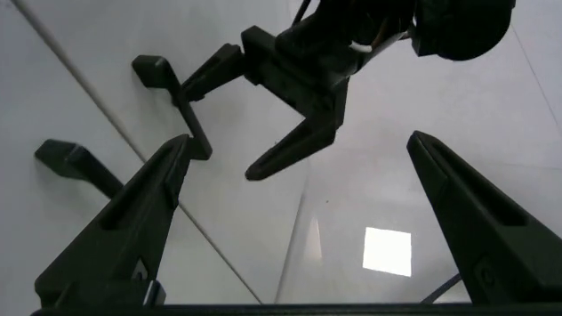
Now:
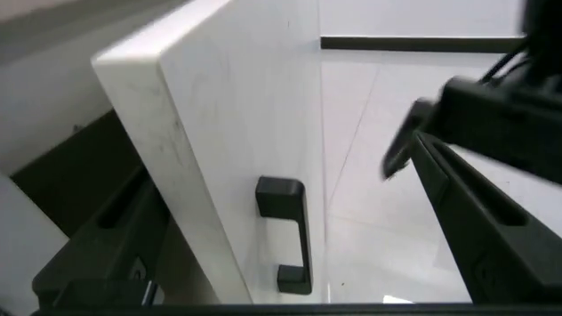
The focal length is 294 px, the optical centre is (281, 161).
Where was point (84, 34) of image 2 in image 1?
out of view
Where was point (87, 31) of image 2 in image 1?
out of view
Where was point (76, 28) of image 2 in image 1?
out of view
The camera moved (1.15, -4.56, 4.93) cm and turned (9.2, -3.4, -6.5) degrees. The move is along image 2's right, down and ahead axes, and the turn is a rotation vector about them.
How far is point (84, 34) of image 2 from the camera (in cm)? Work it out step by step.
Match in image 1: out of view, so can't triangulate
Depth ≈ 15.5 cm
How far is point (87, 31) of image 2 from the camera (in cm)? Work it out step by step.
Match in image 1: out of view, so can't triangulate
Depth ≈ 15.7 cm
